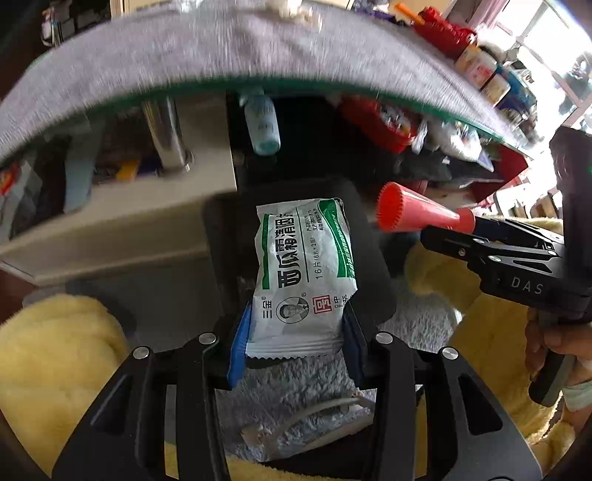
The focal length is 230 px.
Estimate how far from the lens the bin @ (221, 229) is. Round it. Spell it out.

Twenty-three centimetres.

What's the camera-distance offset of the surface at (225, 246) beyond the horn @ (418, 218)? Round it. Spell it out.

Nine centimetres.

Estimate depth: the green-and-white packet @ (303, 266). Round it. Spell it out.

Twelve centimetres.

